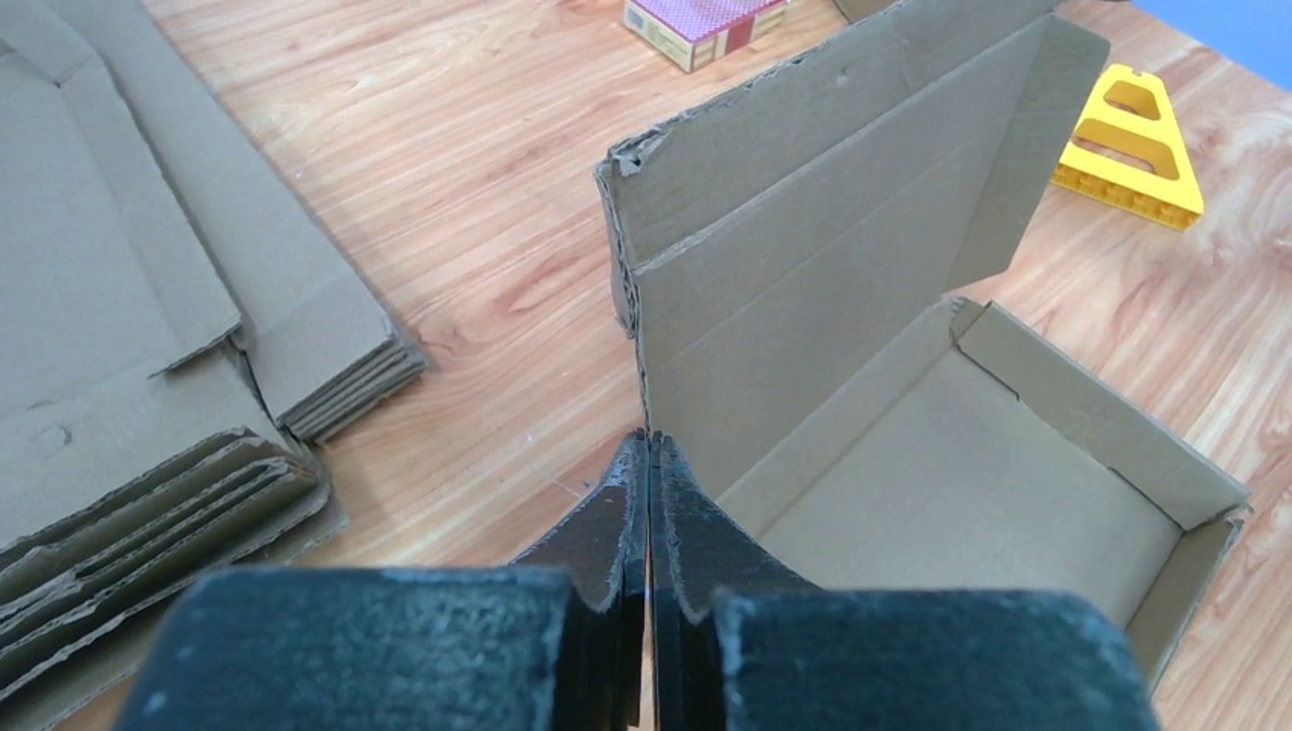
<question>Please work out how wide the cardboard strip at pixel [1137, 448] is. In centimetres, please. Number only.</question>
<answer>3.0</answer>
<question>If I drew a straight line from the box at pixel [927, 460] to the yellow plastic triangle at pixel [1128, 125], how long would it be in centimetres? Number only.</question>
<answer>28.3</answer>
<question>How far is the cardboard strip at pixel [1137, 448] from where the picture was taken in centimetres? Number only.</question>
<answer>28.8</answer>
